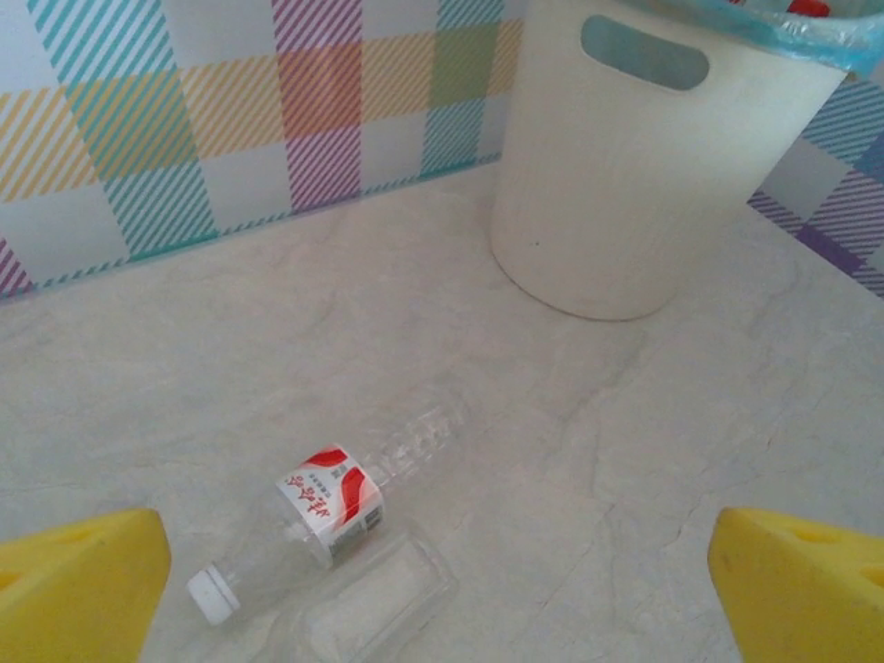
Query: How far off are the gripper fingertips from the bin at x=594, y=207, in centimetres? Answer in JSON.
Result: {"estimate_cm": 40.4}
